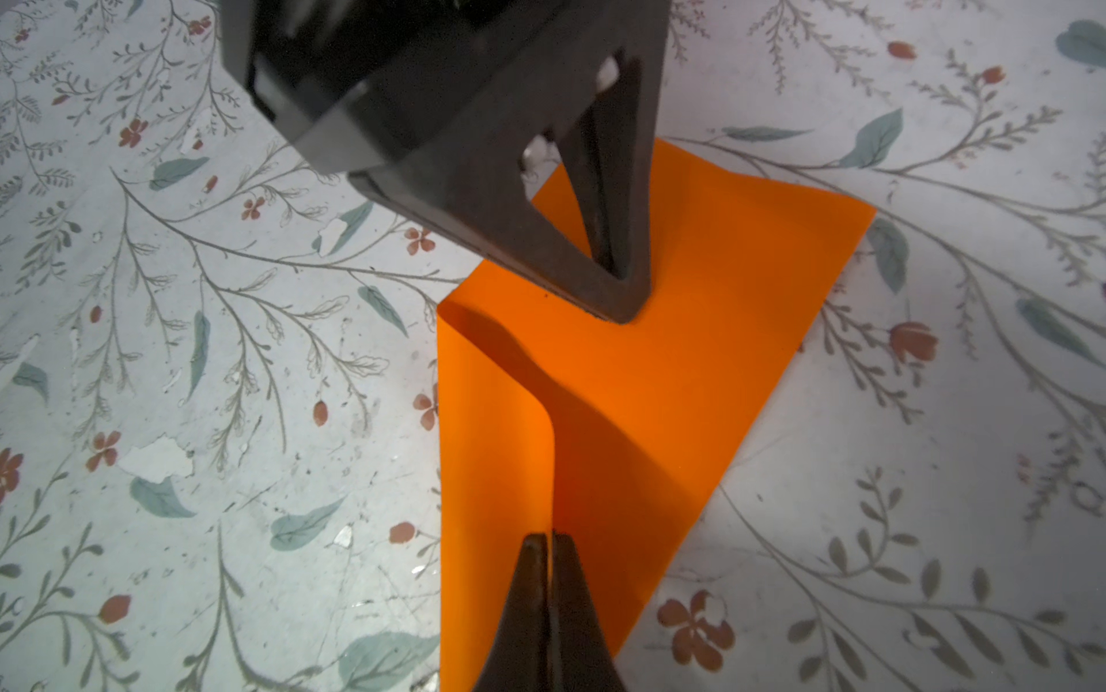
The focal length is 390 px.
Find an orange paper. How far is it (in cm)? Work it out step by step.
Pixel: (597, 419)
Edges: (440, 321), (716, 484)
Apparent size = sqrt((716 - 440)**2 + (484 - 321)**2) = 321 px
Real size ~ 9.7 cm
Distance = focal length * real size / apparent size = 390 * 9.7 / 321 = 11.8 cm
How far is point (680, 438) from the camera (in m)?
0.110
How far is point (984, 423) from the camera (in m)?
0.099
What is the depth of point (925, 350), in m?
0.107
